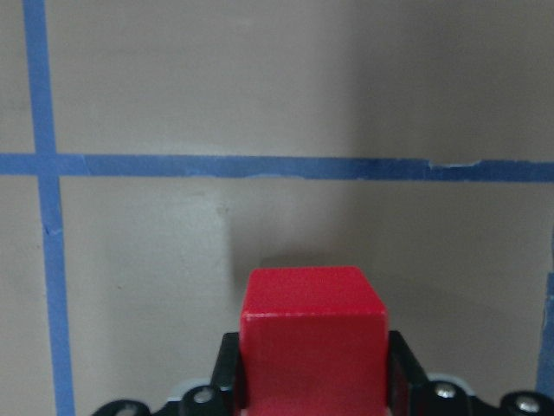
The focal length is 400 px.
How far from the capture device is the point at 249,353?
0.428 feet

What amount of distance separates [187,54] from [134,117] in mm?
37

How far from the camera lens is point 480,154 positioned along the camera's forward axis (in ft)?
0.594

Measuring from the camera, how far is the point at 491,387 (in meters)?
0.196

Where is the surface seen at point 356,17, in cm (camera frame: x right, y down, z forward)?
(3.3, -8.3, 17.4)

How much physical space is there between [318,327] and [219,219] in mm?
80

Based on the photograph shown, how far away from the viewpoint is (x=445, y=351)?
0.194 meters

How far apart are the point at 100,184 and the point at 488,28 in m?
0.188

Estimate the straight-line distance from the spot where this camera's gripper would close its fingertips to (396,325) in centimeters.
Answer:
5.5

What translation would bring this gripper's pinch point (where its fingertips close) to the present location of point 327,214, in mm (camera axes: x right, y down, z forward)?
(10, -55, 26)

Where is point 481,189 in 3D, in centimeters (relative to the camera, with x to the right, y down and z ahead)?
(9.2, -0.8, 18.3)

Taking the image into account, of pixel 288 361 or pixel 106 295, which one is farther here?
pixel 106 295

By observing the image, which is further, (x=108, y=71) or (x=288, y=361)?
(x=108, y=71)

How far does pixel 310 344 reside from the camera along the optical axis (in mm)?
129

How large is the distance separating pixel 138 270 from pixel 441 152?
0.500 feet

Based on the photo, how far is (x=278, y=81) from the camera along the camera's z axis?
0.588 feet

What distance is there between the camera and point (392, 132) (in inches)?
7.11

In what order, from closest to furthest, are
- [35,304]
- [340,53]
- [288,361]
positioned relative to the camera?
[288,361] < [340,53] < [35,304]

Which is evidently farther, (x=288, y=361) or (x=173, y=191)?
(x=173, y=191)

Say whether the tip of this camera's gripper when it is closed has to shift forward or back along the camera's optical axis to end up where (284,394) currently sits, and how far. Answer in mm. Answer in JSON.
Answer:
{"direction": "back", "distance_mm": 29}

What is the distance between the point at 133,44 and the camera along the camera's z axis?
0.179 meters

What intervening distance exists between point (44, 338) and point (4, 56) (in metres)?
0.136

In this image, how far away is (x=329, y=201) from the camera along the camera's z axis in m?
0.186

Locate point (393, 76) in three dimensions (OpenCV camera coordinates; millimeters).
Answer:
(50, -58, 177)

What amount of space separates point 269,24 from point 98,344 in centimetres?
17.3

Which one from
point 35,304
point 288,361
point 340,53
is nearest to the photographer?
point 288,361

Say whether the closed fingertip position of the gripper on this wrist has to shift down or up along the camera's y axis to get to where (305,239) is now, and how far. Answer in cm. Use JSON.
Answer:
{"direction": "up", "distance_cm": 4.3}
